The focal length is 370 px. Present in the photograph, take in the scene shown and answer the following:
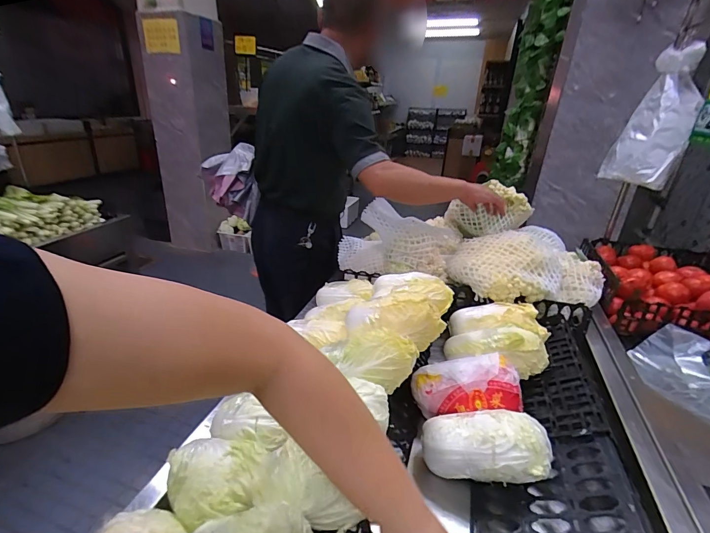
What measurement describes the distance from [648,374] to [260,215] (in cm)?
109.9

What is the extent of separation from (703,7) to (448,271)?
856 mm

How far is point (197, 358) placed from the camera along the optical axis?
0.753ft

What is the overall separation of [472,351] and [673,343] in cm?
52.2

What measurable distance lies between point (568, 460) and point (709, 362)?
0.560 m

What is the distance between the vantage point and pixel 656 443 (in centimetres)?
61.8

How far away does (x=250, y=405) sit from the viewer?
1.717ft

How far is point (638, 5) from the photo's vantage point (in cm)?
157.9

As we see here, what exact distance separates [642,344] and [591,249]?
16.75 inches

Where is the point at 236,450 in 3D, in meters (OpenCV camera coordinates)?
(-0.149, 0.229, 0.446)

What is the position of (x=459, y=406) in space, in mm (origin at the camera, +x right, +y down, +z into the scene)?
(173, 233, 618)

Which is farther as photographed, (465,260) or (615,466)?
(465,260)

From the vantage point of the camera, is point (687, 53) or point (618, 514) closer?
point (618, 514)

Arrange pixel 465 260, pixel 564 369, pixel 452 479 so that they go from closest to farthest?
pixel 452 479 < pixel 564 369 < pixel 465 260

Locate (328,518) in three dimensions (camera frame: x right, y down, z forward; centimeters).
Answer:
(-2.8, 25.5, 36.6)

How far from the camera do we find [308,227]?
1126 millimetres

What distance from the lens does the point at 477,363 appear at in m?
0.645

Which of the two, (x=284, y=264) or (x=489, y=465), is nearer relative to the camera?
(x=489, y=465)

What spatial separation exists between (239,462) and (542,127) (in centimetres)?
225.9

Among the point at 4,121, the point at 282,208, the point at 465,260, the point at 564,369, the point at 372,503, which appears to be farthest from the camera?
the point at 4,121

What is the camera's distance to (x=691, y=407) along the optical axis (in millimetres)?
739

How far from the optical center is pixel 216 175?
1.188 m

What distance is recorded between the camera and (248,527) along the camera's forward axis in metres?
0.322
